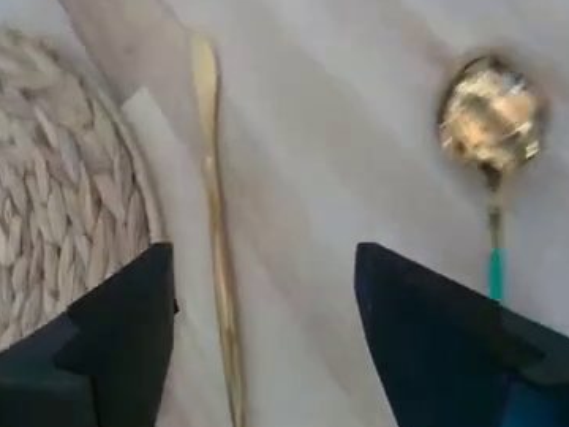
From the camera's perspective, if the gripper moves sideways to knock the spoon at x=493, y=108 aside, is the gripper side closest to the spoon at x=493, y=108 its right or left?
Right.
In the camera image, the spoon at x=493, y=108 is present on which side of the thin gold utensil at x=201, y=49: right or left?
Right.
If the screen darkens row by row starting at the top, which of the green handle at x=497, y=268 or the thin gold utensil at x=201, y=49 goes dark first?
The thin gold utensil.
